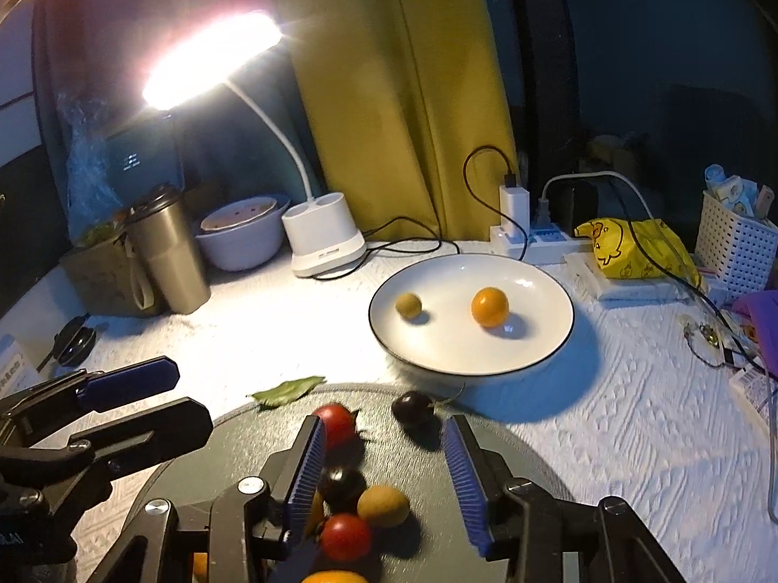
Operator: Which is at less depth: the lit desk lamp or the orange citrus?
Robot: orange citrus
Operator: Could a parallel gripper set to 2 cm close around the orange citrus?
Robot: No.
Operator: what is distance of the small olive-yellow fruit to the camera
(in centimeters) Just the number.
Robot: 29.7
Operator: The white plate — depth (centimeters)? Just the number.
Robot: 28.7
Operator: How far into the scene is the green leaf, counting from the camera (centimeters)? Just the number.
Robot: 26.2
